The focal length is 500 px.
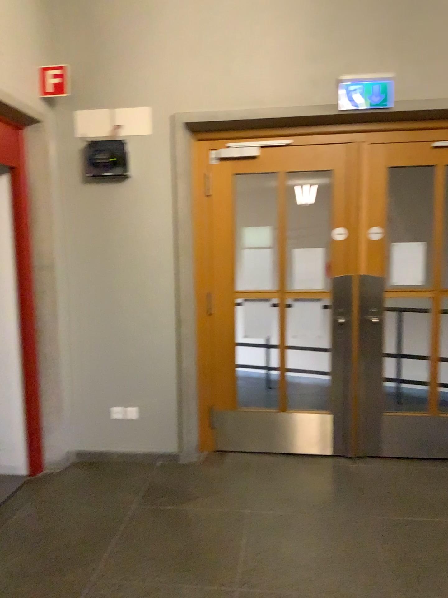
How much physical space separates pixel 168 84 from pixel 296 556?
2.98 m

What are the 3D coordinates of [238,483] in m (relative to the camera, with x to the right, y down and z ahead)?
(0.10, 1.25, 3.25)

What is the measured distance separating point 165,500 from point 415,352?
289cm

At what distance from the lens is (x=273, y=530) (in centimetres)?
270

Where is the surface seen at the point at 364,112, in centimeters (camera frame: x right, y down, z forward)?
(92, -117, 323)

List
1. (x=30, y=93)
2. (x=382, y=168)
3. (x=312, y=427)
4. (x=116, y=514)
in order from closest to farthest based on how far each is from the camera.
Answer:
1. (x=116, y=514)
2. (x=30, y=93)
3. (x=382, y=168)
4. (x=312, y=427)

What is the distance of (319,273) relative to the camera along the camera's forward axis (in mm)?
3568

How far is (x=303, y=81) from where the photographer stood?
10.8ft

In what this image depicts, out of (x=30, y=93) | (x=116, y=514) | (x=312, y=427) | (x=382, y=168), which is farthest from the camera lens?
(x=312, y=427)

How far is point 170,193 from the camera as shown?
3465 mm

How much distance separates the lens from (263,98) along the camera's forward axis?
131 inches

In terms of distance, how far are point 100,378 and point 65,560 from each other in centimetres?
139

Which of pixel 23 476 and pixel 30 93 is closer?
pixel 30 93

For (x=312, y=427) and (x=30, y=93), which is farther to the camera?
(x=312, y=427)

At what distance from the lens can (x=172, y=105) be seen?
341 centimetres

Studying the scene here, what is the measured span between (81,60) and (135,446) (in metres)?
2.78

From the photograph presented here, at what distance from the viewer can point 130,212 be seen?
139 inches

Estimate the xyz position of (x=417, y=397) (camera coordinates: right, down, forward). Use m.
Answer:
(1.86, 1.00, 4.76)

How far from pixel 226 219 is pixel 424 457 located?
224cm

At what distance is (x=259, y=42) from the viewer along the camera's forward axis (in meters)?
3.31

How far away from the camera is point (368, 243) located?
11.5 feet

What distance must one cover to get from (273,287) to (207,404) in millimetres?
1007
